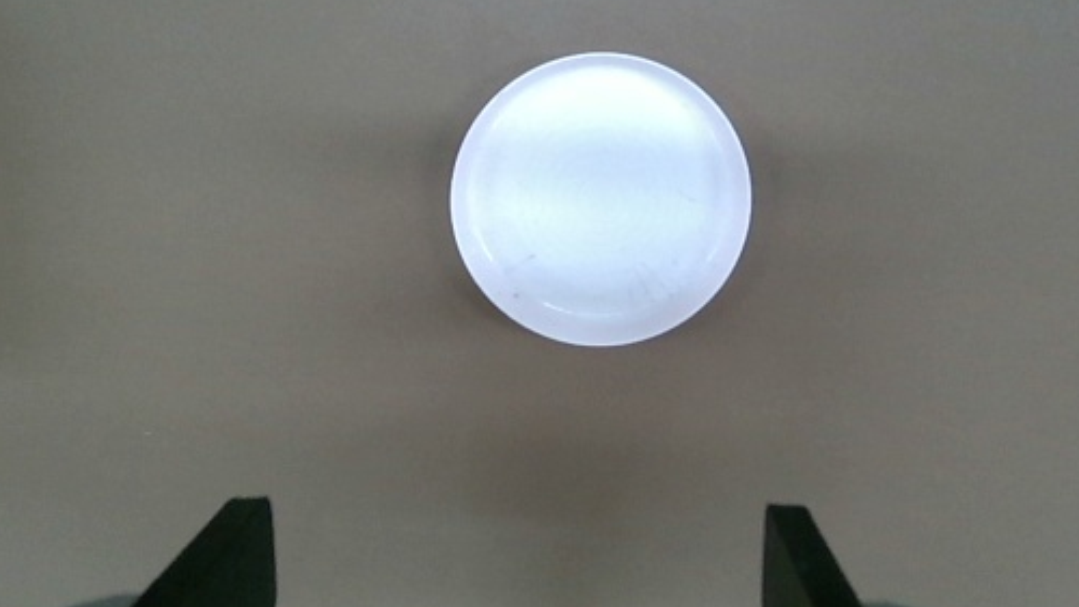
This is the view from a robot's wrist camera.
Edge to edge, the white plate spans 7.2 inches.
